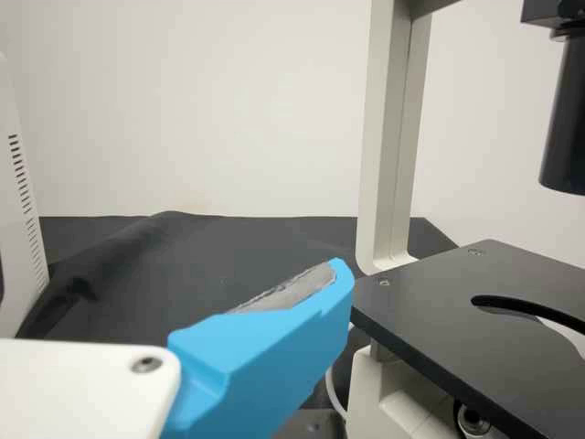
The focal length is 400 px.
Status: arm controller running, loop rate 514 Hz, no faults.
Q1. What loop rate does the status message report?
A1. 514 Hz

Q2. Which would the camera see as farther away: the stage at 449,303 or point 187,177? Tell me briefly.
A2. Point 187,177 is more distant.

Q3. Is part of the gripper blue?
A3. Yes, the gripper's finger is bright blue.

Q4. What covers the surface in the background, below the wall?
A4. A black cloth or sheet

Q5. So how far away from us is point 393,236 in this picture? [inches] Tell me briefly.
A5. Somewhere near 14.0 inches.

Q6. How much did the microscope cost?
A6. I can't tell the microscope's price from the photo.

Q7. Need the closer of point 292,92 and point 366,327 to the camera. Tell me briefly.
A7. That would be point 366,327.

